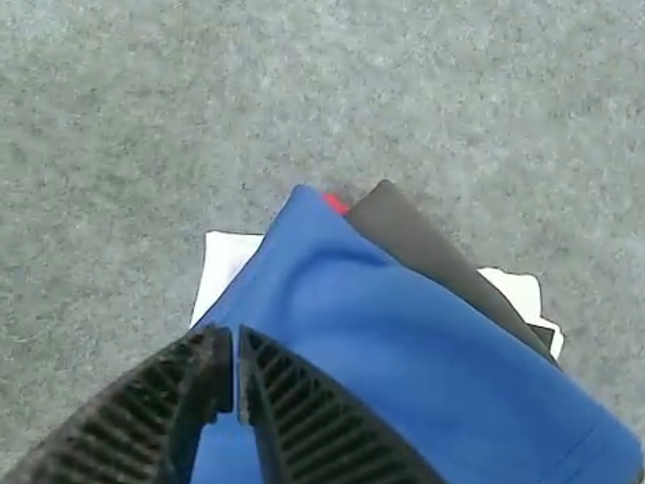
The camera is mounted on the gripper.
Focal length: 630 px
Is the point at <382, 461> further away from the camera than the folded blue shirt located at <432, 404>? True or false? False
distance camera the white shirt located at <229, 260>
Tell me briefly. Somewhere near 28.1 cm.
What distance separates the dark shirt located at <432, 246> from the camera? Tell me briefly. 28.1 cm or so.
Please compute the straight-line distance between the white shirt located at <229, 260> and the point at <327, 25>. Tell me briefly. Around 12.2 cm.
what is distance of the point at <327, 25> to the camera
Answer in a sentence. It's 30.4 cm away.
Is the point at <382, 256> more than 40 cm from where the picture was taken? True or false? False
